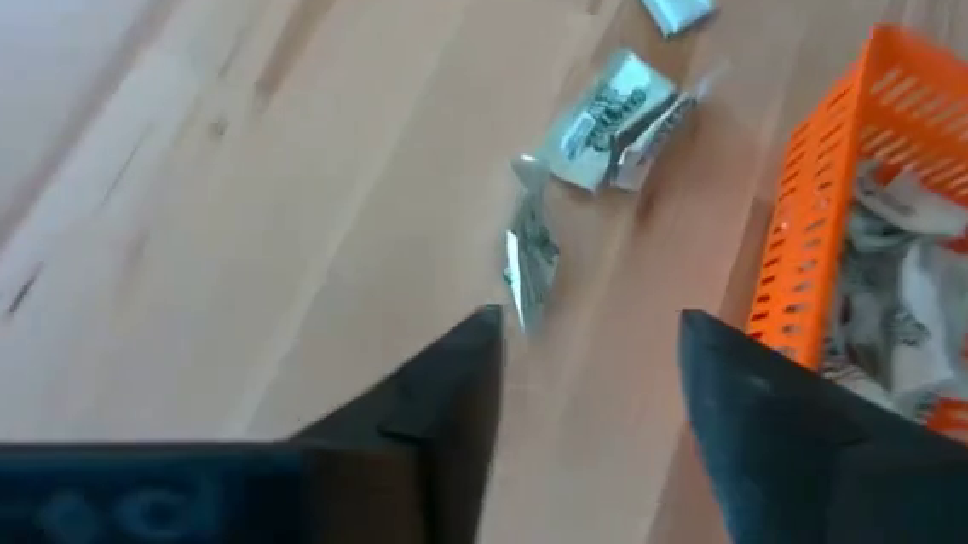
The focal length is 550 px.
Prompt: Please estimate how far the stray packet located at (532, 246) lies ahead of the gripper tips along its pointing axis.
Response: 84 mm

Prompt: Work out how far left or right the stray packet located at (532, 246) is from the claw.
Response: Left 16 mm

